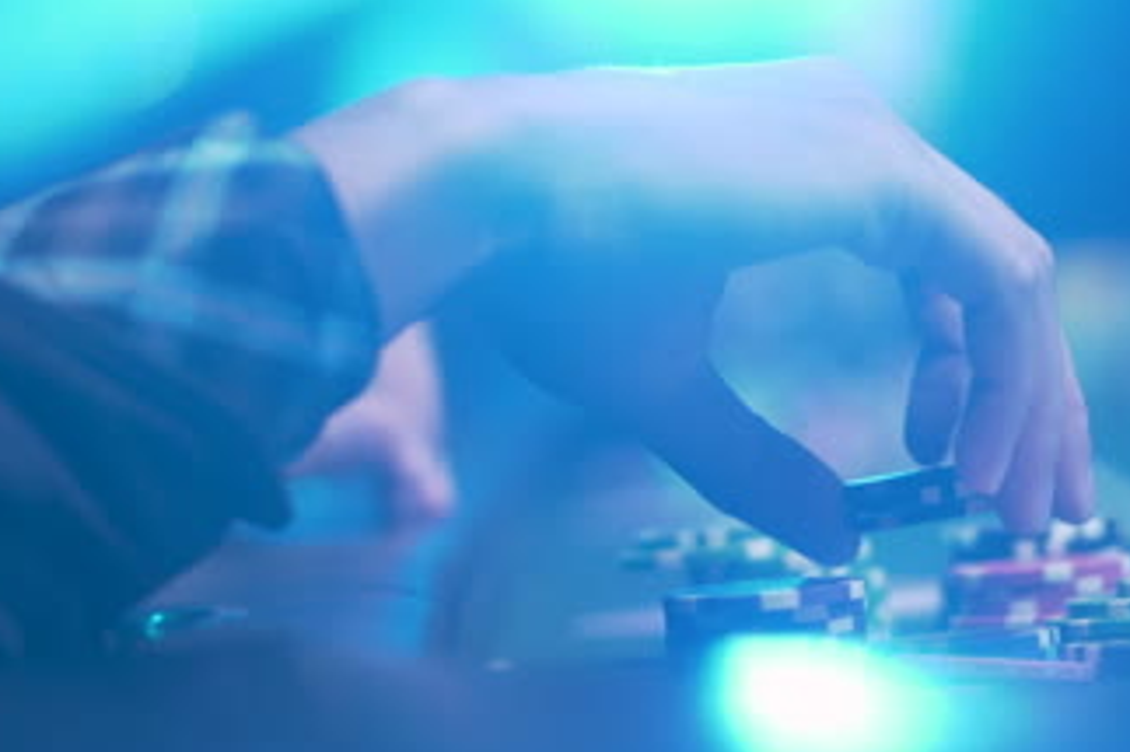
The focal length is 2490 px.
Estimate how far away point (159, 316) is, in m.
0.42
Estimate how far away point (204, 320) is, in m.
0.42
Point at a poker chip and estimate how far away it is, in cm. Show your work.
Pixel: (767, 596)
Endpoints: (662, 603), (865, 589)
Size in the image = sqrt((865 - 662)^2 + (603 - 589)^2) = 203 px
Actual size ≈ 3.9 cm
Distance from the camera = focal length * actual size / size in the image = 2490 * 3.9 / 203 = 47.8 cm
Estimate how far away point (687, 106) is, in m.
0.47
